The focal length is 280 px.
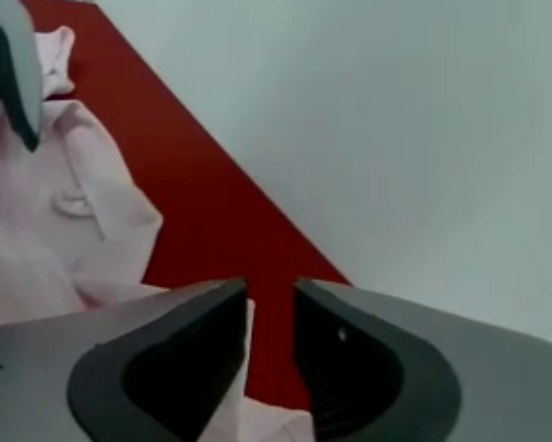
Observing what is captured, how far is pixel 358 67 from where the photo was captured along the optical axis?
0.722ft

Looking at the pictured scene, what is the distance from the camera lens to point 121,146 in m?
0.264

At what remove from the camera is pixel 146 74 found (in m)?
0.380

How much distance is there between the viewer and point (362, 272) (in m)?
0.280

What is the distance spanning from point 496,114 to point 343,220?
6.31 inches

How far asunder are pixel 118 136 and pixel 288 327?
9.72 inches

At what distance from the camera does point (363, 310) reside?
0.302ft

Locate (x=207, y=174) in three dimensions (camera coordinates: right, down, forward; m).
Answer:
(-0.074, -0.048, 0.299)

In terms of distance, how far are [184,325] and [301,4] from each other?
0.942 feet

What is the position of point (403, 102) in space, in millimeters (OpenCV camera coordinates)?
(106, -91, 208)

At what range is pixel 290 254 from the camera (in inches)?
10.89

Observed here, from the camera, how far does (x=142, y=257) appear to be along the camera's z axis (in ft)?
0.577

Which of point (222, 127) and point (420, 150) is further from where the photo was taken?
point (222, 127)

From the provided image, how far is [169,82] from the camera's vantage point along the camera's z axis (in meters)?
0.387

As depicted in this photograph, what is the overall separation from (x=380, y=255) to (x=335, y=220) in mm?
54

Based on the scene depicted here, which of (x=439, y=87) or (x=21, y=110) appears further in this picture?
(x=439, y=87)

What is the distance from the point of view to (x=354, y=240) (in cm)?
27.6

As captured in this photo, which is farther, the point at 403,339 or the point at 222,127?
the point at 222,127

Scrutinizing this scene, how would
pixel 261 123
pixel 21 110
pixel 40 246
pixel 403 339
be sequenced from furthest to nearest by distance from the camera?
pixel 261 123 > pixel 40 246 > pixel 21 110 > pixel 403 339

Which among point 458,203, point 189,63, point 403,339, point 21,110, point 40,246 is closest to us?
point 403,339

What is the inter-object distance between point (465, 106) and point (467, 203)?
74 millimetres

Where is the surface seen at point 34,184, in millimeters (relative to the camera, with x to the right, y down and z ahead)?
(-192, -19, 187)

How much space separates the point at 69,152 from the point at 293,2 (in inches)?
10.43
